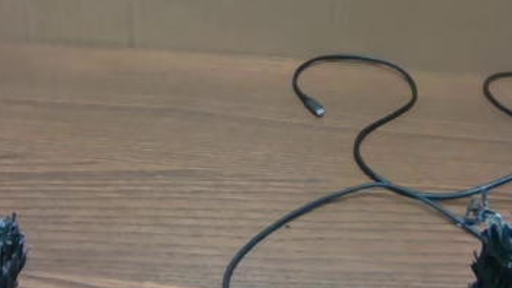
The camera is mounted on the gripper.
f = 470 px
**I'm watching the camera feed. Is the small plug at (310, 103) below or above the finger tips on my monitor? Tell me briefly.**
In the 2D image, the small plug at (310, 103) is above the finger tips.

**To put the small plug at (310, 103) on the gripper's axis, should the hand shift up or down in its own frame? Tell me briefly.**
The gripper should go down.

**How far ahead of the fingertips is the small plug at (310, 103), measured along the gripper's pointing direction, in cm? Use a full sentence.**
The axial distance from the jaws to the small plug at (310, 103) is 38.9 centimetres.

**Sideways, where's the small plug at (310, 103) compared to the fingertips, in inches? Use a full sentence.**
The side-to-side move that centers the gripper on the small plug at (310, 103) is 2.4 inches to the right.

